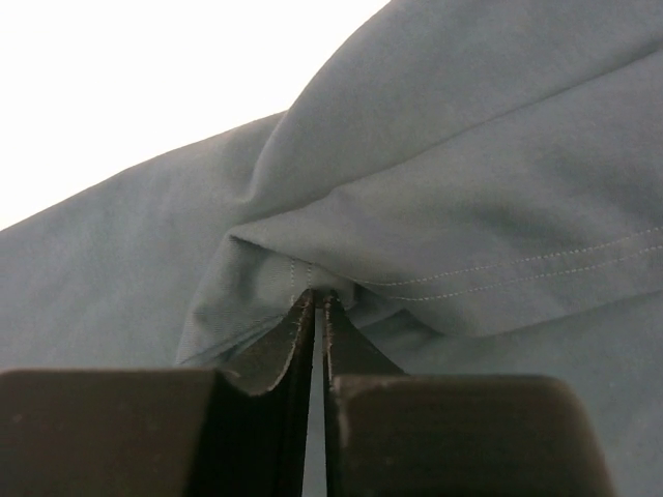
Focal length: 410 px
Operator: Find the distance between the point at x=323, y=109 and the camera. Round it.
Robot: 13 centimeters.
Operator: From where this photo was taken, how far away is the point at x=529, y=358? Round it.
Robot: 15 centimeters.
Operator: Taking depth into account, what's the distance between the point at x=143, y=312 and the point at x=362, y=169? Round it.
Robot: 11 centimeters.
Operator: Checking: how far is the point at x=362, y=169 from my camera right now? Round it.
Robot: 14 centimeters.
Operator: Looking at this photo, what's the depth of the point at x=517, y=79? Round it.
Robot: 13 centimeters.
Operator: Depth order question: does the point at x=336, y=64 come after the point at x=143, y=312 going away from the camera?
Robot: No.
